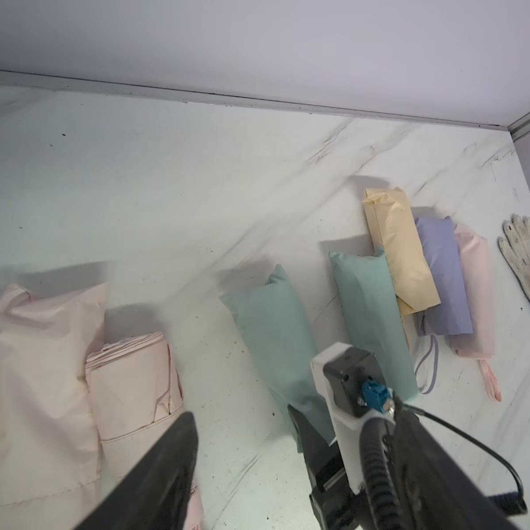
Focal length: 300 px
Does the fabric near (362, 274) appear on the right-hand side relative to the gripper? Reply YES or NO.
YES.
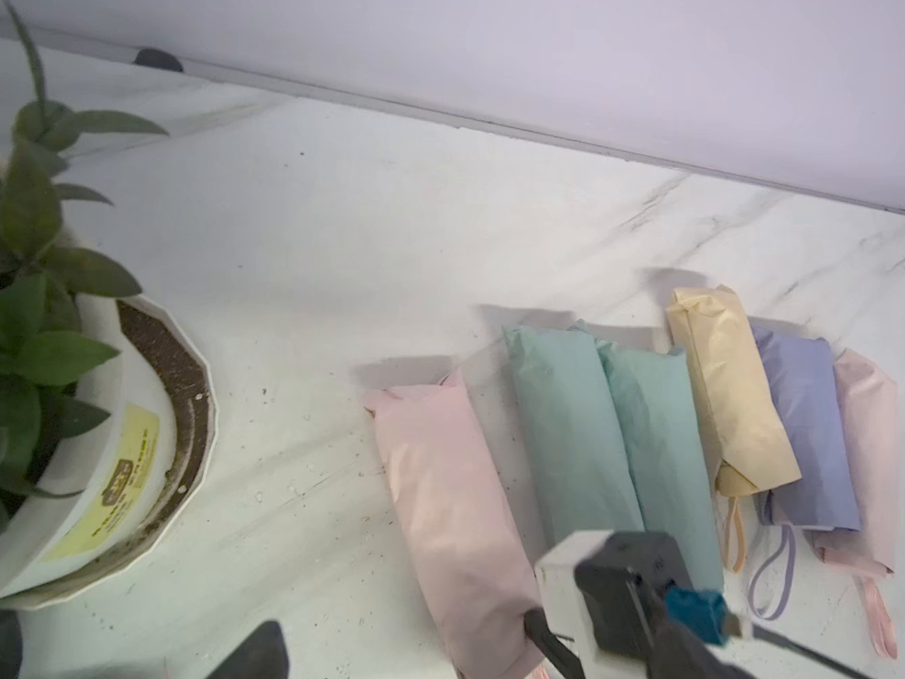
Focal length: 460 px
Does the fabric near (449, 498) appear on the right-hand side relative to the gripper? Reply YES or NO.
NO.
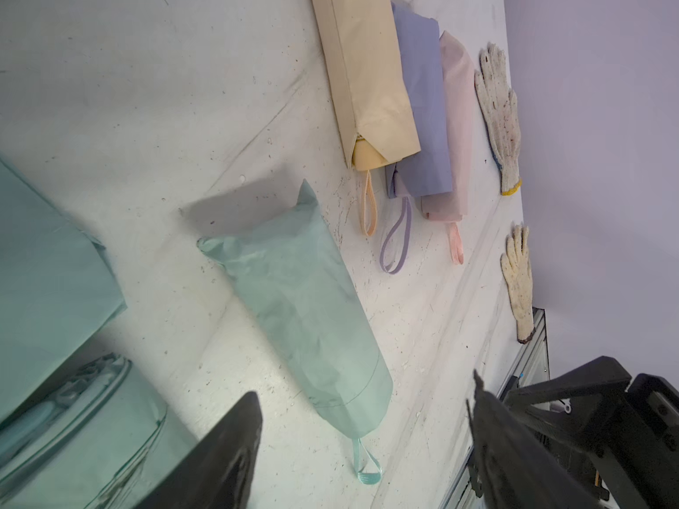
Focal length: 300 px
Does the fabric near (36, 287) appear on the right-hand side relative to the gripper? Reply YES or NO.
NO.
